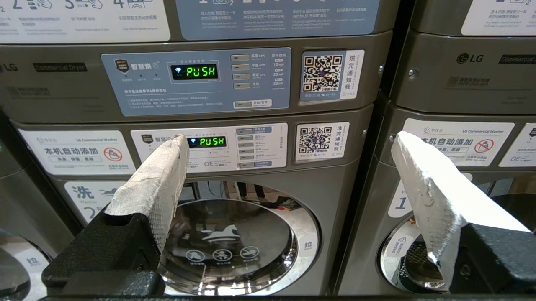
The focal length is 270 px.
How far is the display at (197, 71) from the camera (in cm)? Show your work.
True size ≈ 6.9 cm
Edge pixels: (171, 72), (217, 71)
Apparent size = √((217 − 171)² + (72 − 71)²) = 46 px
Depth = focal length × true size / apparent size = 270 × 6.9 / 46 = 40.5 cm
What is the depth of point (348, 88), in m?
0.456
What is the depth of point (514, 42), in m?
0.396
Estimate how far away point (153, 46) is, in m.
0.385
